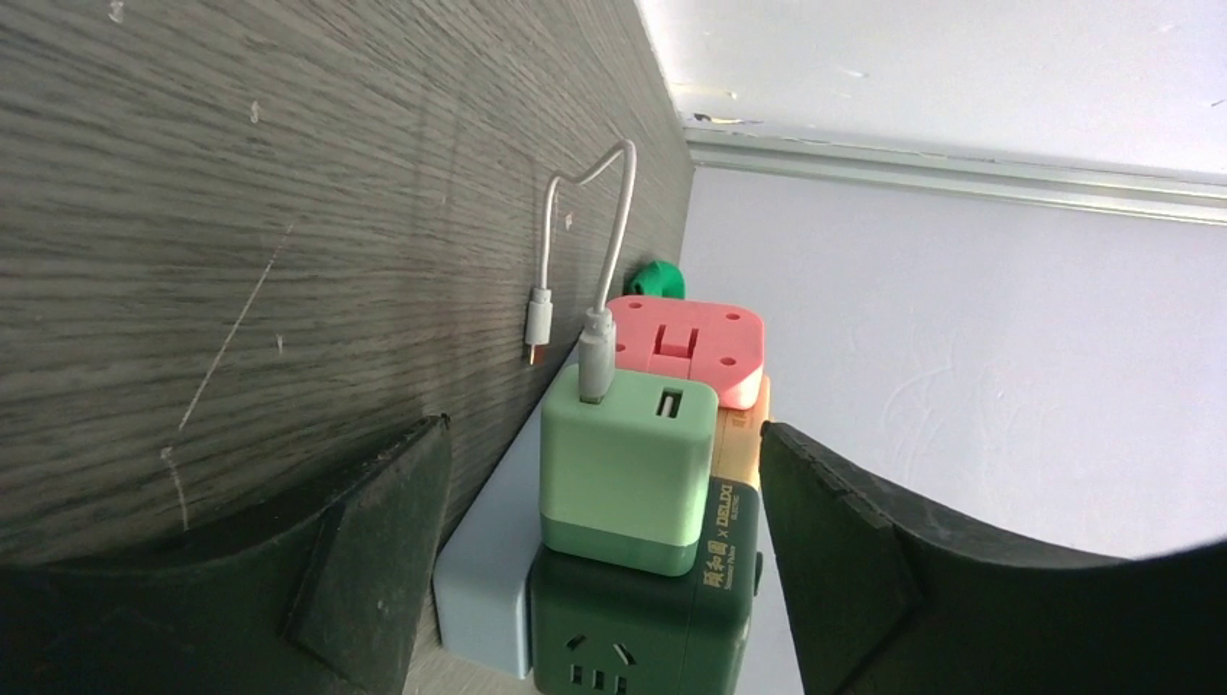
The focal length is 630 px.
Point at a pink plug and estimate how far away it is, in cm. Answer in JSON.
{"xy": [688, 340], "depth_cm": 23.2}
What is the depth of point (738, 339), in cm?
23.1
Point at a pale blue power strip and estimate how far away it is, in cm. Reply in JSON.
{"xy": [483, 610], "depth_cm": 17.0}
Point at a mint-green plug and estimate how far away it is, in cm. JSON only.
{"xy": [624, 464], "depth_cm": 14.6}
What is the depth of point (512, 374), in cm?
20.0
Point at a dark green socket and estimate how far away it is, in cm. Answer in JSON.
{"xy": [644, 630], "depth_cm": 15.8}
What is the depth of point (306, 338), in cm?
10.2
